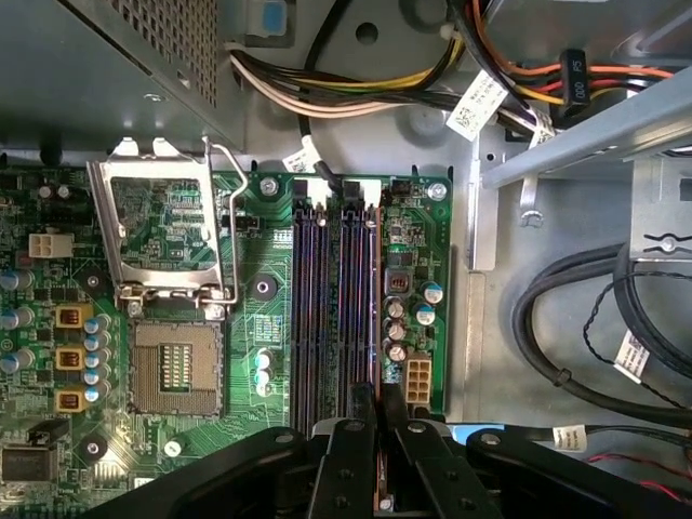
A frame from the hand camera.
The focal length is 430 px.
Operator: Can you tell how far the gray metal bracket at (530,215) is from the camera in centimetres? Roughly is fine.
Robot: 16
